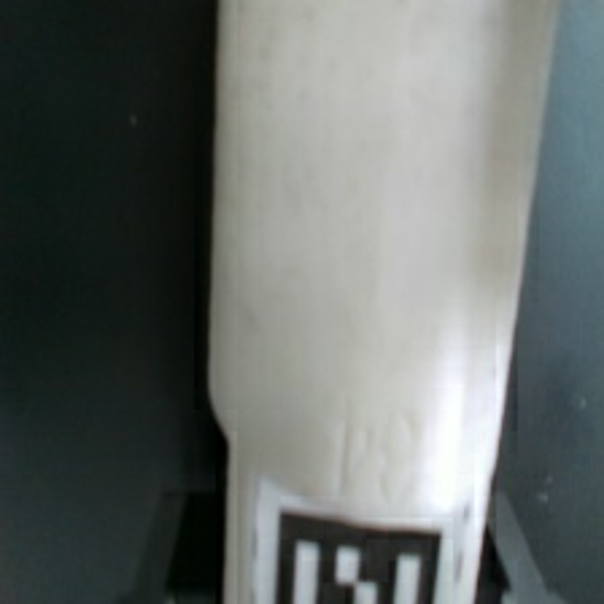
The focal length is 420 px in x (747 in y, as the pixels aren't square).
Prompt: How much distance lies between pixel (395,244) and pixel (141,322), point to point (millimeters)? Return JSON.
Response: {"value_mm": 50}

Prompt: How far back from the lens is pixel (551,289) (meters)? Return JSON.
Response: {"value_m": 0.095}

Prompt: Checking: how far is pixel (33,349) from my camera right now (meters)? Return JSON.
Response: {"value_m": 0.078}

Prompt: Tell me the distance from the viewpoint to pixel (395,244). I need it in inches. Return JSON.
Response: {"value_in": 2.1}

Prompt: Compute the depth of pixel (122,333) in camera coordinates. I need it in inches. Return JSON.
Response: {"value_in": 3.1}

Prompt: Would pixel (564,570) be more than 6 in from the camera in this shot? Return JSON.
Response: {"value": false}

